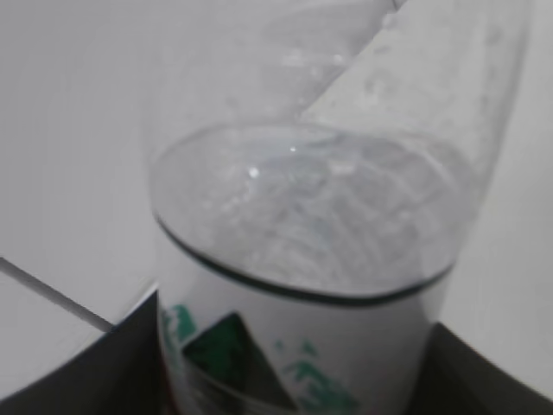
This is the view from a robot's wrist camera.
Input: Q: distance between pixel (109, 156) and pixel (27, 141)? [millimeters]
Output: 51
Input: i need the depth for pixel (109, 156)
[millimeters]
Output: 307
Input: From the camera, how far is pixel (27, 141)? [millimeters]
Output: 275
Input: Which would the camera see as farther away: pixel (2, 178) or pixel (98, 359)?
Output: pixel (2, 178)
